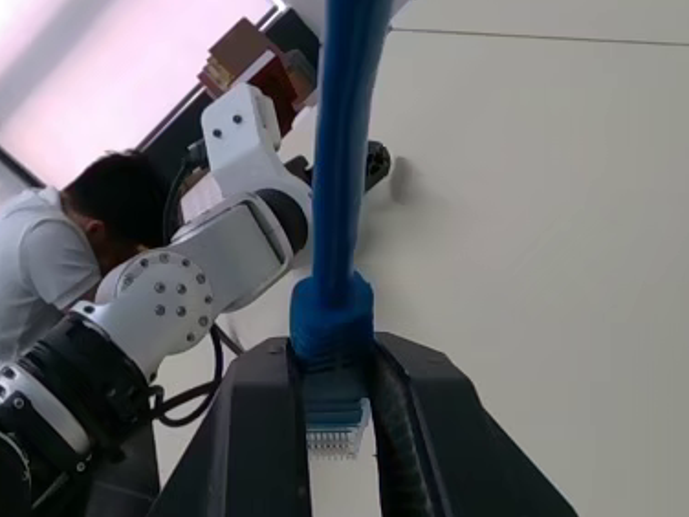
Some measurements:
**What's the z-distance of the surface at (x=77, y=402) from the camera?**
304 mm

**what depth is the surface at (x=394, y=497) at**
74 mm

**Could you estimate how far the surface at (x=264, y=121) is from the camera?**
429 mm

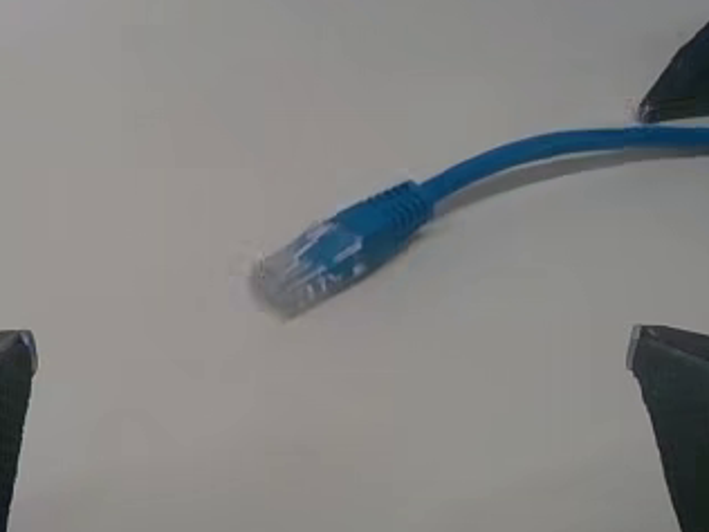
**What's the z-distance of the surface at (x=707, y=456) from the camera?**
89 mm

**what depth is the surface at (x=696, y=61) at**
226 mm

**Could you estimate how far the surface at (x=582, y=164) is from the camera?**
213 mm

